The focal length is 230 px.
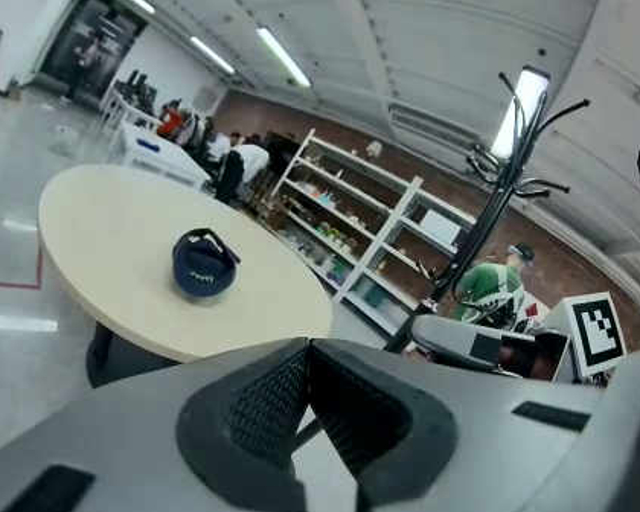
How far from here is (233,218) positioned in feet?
3.416

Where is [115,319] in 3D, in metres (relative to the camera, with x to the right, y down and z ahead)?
(-0.296, 0.102, 0.266)

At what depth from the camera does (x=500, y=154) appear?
6.180ft

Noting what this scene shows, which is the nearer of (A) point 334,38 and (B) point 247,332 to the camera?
(B) point 247,332

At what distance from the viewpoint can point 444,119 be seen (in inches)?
89.38

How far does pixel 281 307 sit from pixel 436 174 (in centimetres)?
351.3

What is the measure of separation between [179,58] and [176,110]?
2.155 meters

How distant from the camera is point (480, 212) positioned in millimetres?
2948

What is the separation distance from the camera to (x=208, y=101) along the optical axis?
4.379 metres

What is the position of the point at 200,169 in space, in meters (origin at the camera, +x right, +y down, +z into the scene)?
(-0.877, -0.619, 1.483)

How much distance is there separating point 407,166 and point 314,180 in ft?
5.293

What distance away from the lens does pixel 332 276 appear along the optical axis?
331.4 cm

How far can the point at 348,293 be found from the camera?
316.0 centimetres

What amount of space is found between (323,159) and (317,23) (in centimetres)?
225.3

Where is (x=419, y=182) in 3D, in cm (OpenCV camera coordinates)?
(130.0, -93.1, 276.0)

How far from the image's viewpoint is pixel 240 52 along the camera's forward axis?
138.14 inches

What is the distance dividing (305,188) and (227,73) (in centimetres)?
356.2

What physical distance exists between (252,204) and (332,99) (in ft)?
8.671

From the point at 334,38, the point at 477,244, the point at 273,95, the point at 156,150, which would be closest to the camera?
the point at 477,244

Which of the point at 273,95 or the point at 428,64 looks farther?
the point at 273,95

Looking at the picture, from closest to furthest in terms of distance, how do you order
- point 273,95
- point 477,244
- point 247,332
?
point 247,332 < point 477,244 < point 273,95

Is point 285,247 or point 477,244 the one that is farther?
point 285,247

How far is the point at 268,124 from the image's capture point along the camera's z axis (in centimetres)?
464.7
